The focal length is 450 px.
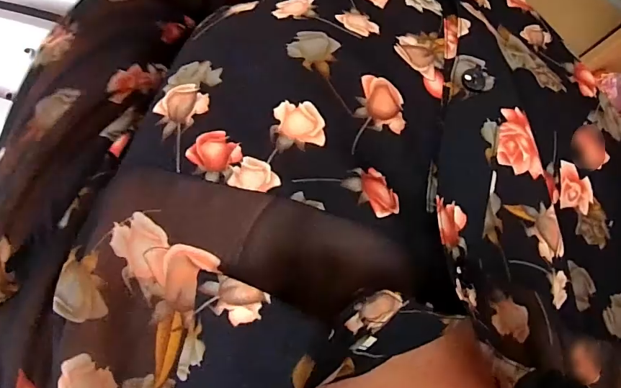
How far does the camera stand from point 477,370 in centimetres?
15.6

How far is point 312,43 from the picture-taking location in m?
0.177

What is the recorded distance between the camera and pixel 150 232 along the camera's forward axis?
145 millimetres

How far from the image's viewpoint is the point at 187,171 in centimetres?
15.4

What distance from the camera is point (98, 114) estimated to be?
17.3 cm

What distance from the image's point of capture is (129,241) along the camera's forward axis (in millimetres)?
141

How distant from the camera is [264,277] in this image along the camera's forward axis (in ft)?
0.497

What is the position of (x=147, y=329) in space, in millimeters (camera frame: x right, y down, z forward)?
(-53, 47, 135)

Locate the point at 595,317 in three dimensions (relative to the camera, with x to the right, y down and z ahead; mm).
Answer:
(127, 66, 171)

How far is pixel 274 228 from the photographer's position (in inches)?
6.06

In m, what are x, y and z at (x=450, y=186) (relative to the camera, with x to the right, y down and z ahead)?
(0.057, -0.002, 0.178)

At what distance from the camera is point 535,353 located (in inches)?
6.04
